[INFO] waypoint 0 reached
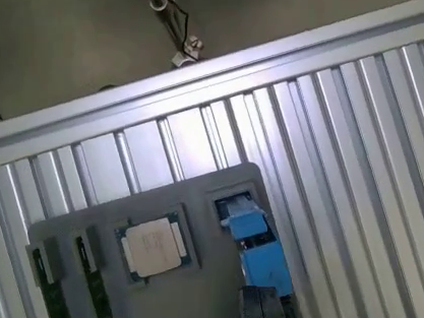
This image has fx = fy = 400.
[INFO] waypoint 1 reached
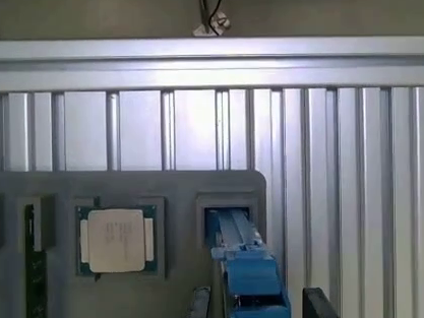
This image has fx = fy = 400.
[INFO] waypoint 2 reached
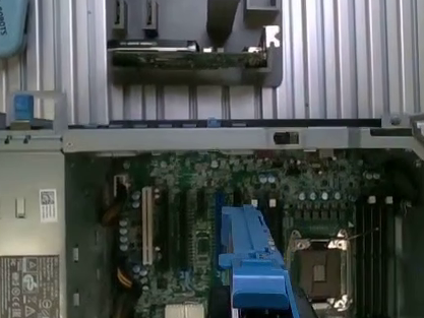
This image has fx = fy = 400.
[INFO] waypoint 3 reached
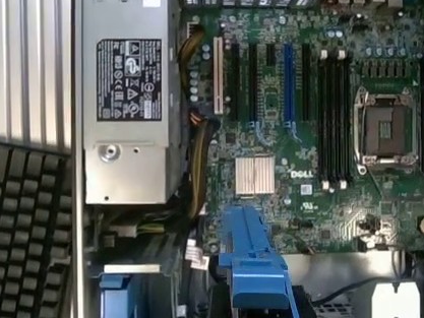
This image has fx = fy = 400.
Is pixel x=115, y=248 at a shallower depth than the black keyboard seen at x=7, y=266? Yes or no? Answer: yes
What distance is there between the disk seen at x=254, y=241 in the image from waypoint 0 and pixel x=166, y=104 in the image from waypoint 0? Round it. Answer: 19 cm
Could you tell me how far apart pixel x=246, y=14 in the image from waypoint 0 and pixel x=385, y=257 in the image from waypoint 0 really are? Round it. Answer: 100 cm
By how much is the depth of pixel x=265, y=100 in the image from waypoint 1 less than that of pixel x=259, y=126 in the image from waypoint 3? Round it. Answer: 17 cm
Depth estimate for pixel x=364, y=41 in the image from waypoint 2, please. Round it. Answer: 48 cm
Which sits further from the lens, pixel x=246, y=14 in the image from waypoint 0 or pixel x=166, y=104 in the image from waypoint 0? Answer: pixel x=246, y=14 in the image from waypoint 0
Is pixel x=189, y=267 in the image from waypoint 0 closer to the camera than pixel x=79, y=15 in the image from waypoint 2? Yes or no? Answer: yes
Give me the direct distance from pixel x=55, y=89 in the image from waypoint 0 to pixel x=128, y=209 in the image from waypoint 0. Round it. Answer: 100 cm
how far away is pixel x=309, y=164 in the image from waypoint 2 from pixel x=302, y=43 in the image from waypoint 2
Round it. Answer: 15 cm
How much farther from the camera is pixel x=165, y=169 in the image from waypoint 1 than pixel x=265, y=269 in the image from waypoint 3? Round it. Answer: 15 cm
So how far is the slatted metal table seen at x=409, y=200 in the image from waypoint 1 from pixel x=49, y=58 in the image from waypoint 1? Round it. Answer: 28 cm
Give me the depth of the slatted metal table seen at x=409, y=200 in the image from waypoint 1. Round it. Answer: 29 cm
